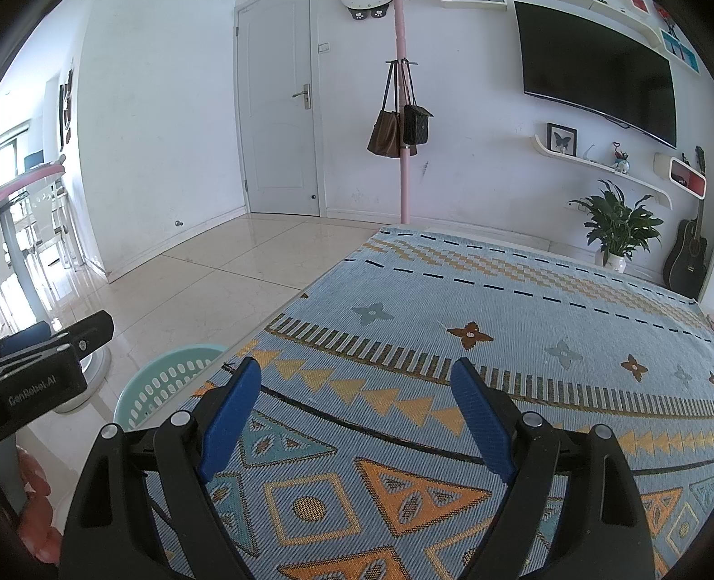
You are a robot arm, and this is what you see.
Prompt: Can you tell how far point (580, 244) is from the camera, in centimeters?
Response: 124.3

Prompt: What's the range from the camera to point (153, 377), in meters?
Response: 0.392

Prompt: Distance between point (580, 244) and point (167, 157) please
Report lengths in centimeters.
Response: 278.0

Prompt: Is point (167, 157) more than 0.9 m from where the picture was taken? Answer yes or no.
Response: Yes.

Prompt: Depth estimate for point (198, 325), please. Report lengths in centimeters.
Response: 92.8

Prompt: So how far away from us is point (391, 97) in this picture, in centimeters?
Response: 119.8

